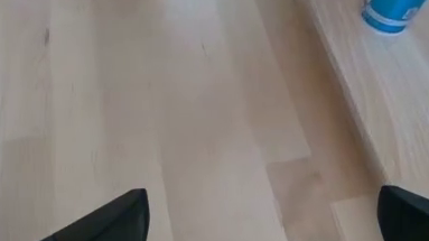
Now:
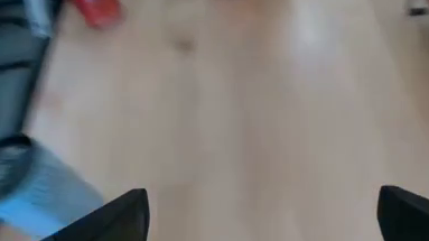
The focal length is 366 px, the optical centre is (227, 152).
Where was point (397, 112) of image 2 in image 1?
[263, 69]
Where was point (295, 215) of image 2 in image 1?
[159, 173]
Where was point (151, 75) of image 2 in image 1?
out of view
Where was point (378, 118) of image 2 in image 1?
[245, 74]
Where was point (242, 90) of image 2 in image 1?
[104, 38]
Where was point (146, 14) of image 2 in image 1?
out of view
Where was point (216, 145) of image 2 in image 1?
[72, 98]
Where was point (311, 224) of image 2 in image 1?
[176, 182]
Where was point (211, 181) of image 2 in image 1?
[64, 138]
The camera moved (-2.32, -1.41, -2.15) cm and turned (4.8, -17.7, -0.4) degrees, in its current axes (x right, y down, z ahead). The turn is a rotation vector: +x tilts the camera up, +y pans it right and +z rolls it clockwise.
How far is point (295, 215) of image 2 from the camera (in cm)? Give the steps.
Match in image 1: (159, 173)
Lens distortion: small
With the camera's turn undone = (159, 173) rotated by (-4.8, 17.7, 0.4) degrees = (273, 204)
Disparity in x = 273 - 295 = -22 px
Pixels from centre = 273 - 227 = 46 px
Depth = (focal length * move right - pixels from centre * move ahead) / disparity = (366 * (-2.32) - 46 * (-2.15)) / (-22) = (-849.12 - (-98.9)) / (-22) = -750.22 / (-22) = 34.1 cm
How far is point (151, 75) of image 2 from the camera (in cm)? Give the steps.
Match in image 1: out of view, so can't triangulate
Depth by eye ≈ 48.9 cm
